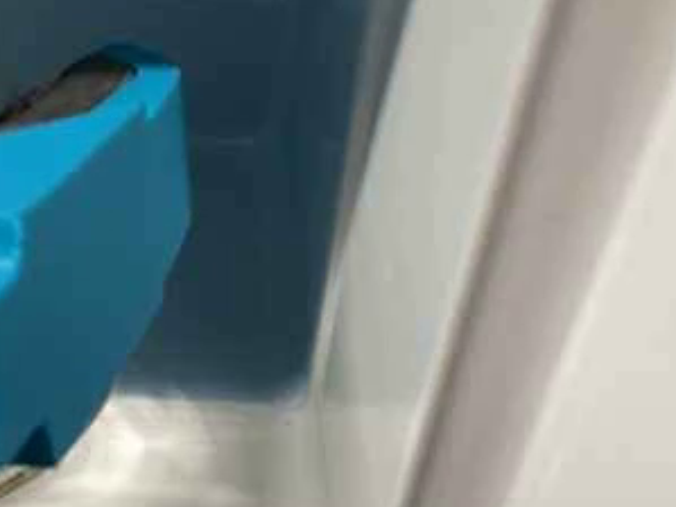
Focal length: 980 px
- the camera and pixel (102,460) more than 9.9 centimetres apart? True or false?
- true
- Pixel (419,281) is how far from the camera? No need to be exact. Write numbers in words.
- fifteen centimetres
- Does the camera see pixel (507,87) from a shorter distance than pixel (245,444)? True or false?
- true
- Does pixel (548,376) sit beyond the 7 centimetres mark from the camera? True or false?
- true
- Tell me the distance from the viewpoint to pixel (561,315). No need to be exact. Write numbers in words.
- thirteen centimetres
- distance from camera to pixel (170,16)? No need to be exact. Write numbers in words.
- thirty-two centimetres
